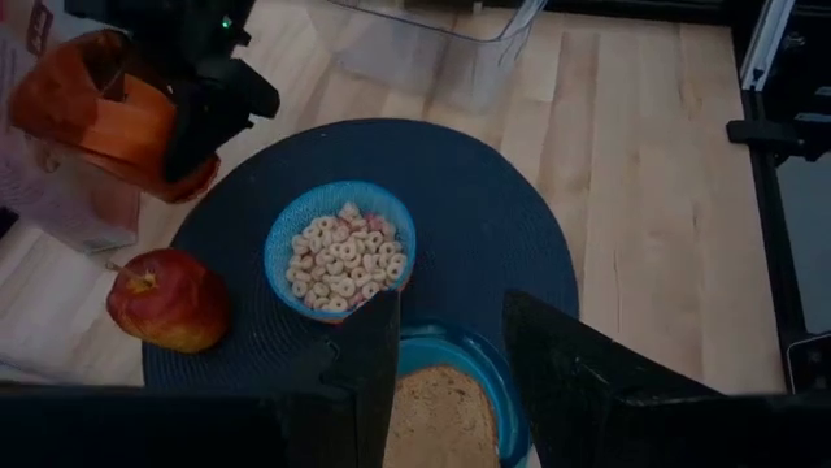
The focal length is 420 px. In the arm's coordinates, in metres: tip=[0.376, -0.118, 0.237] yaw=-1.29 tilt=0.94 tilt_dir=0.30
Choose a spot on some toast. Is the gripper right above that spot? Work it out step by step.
Toast: pixel (442, 419)
Going straight down, the gripper lands at: (442, 444)
Gap right in the image ≈ 0.001 m
Gap up in the image ≈ 0.016 m
Image right, in the arm's axes = (cos(yaw), sin(yaw)) = (cos(-1.29), sin(-1.29)) = (0.277, -0.961)
Image up, in the arm's axes = (-sin(yaw), cos(yaw)) = (0.961, 0.277)
Move = gap right × image right + gap up × image up = 0.001 × (0.277, -0.961) + 0.016 × (0.961, 0.277) = (0.016, 0.003) m
New position = tip + move = (0.376, -0.118) + (0.016, 0.003) = (0.392, -0.115) m
Distance to move = √(0.016² + 0.003²) = 0.016 m
Lined up (within 0.02 m)? 0.016 < 0.02, so yes
